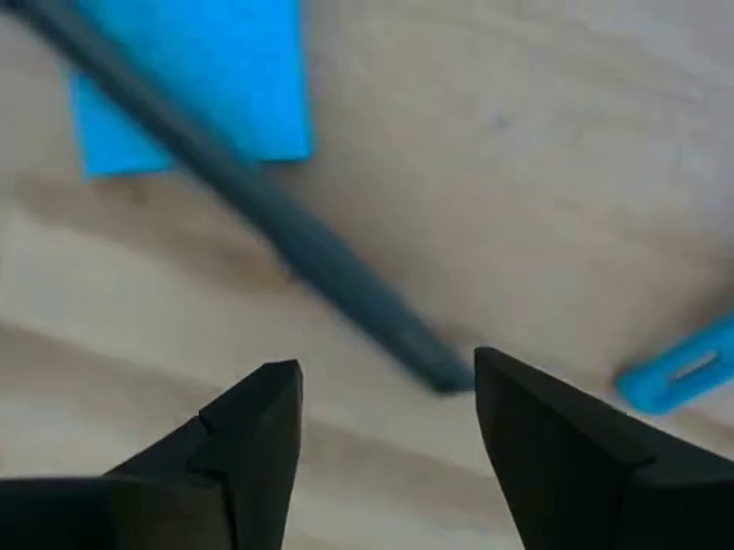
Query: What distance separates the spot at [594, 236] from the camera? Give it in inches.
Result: 6.1
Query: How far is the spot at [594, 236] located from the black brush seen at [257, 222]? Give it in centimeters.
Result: 10.1
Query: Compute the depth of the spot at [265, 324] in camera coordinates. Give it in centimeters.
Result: 15.4
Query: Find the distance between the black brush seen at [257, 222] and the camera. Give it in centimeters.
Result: 13.1
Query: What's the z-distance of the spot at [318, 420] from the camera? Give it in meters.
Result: 0.164
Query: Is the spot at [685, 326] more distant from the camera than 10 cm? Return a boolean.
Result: True
